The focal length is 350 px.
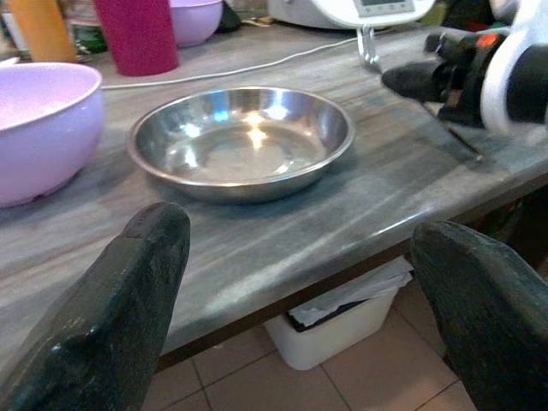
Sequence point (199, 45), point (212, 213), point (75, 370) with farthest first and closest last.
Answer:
point (199, 45) > point (212, 213) > point (75, 370)

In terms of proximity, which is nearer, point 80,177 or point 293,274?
point 293,274

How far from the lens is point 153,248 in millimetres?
73

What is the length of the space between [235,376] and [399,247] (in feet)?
2.501

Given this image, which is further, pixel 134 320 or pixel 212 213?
pixel 212 213

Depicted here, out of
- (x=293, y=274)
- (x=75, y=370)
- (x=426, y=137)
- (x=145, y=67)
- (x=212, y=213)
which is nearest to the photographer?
(x=75, y=370)

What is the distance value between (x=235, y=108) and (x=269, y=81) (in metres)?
0.137

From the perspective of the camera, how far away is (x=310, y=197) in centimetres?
23.6

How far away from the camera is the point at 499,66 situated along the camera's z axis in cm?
21.2

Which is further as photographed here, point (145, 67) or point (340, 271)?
point (145, 67)

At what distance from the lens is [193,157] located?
0.264 m

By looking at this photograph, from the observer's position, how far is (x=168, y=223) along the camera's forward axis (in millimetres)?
85

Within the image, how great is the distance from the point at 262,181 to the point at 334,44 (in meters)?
0.430

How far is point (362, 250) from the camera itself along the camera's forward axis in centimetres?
20.3

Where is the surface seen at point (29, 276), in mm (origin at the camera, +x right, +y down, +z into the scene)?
(-134, 40, 185)

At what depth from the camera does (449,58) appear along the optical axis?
246 mm

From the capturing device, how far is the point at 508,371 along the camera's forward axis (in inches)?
2.47

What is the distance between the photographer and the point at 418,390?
2.686 feet

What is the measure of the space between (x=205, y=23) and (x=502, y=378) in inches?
23.70

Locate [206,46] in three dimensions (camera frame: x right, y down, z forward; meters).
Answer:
(-0.115, -0.254, 0.557)

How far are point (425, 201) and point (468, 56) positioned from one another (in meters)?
0.107

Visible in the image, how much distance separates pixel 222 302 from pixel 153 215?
9.8 cm

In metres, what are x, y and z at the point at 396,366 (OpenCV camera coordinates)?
(0.295, 0.407, 0.858)
